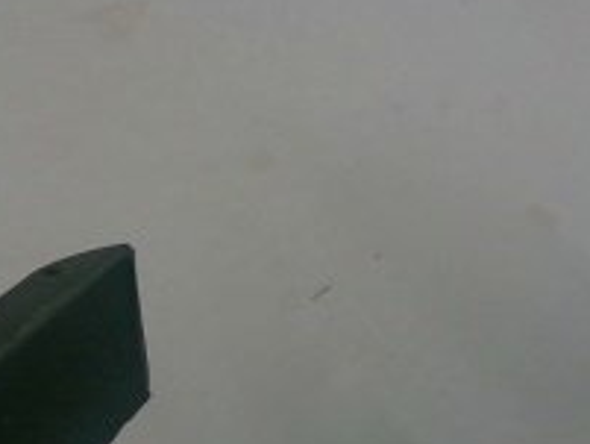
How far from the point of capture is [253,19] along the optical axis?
0.24m

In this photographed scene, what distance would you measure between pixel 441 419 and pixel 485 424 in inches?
0.44

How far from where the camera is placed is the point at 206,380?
172 mm

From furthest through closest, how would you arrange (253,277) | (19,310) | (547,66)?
(547,66), (253,277), (19,310)

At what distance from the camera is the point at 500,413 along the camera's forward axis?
6.20 inches

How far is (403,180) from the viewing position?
0.650ft

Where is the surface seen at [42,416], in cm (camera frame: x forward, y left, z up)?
(7.5, 2.7, -2.1)

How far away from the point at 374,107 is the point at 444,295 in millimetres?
73

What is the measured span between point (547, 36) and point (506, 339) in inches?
4.81

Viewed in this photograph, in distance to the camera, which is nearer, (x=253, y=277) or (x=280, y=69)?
(x=253, y=277)

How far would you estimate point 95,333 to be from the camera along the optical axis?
0.08 metres

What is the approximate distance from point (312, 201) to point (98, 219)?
64mm

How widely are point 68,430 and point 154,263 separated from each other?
115 mm

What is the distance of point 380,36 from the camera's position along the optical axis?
9.19 inches

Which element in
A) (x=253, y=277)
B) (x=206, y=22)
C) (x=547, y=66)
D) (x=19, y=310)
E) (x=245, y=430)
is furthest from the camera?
(x=206, y=22)

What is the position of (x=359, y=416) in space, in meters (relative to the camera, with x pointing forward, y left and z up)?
(0.162, -0.017, -0.049)

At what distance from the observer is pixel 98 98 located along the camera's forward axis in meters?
0.23

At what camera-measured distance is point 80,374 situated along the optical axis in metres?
0.08

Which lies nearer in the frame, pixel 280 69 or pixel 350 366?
pixel 350 366

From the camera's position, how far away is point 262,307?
181 mm

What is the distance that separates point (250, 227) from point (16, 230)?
69 mm

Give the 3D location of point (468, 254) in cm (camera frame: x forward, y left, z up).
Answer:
(18.2, -5.1, -1.0)
